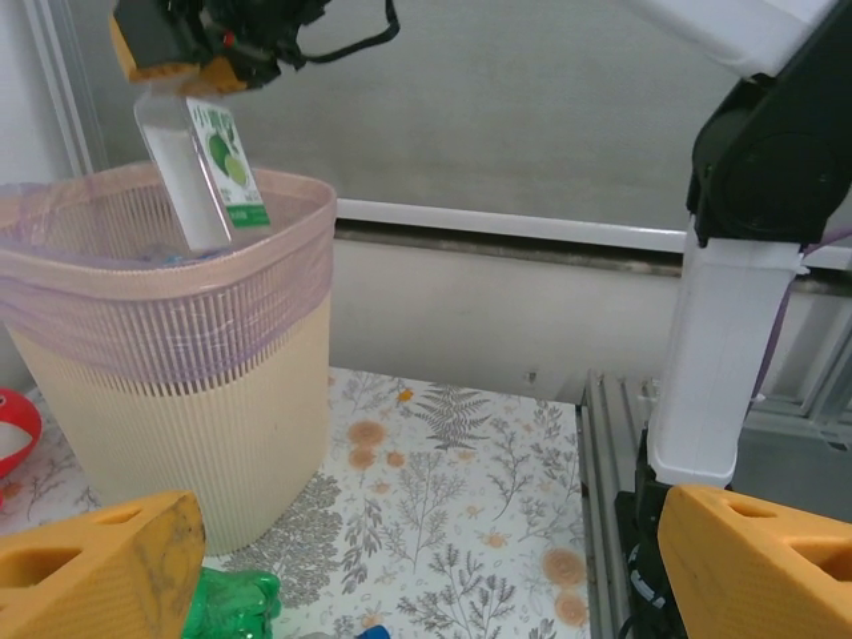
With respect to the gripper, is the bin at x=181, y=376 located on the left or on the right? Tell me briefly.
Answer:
Confirmed: left.
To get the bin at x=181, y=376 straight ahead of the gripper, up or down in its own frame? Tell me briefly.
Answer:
Go down.
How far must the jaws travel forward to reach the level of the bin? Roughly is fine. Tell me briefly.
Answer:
245 millimeters more.
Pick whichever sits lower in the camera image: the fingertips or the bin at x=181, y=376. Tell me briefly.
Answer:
In the camera image, the fingertips appear lower than the bin at x=181, y=376.
